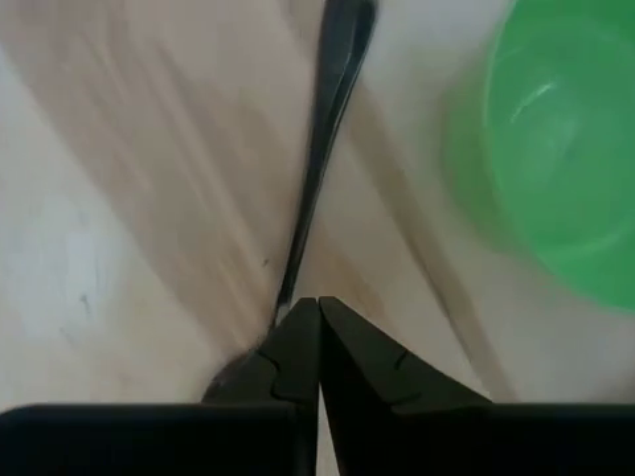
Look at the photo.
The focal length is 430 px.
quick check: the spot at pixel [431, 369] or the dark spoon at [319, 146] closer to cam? the spot at pixel [431, 369]
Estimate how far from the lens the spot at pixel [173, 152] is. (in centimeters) approx. 15.0 centimeters
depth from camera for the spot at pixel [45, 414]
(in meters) approx. 0.033 meters
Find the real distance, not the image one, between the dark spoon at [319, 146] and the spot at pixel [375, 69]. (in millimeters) approx. 37 millimeters
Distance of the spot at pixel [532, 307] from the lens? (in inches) approx. 7.2 inches
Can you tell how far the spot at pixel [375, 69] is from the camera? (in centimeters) approx. 16.5 centimeters
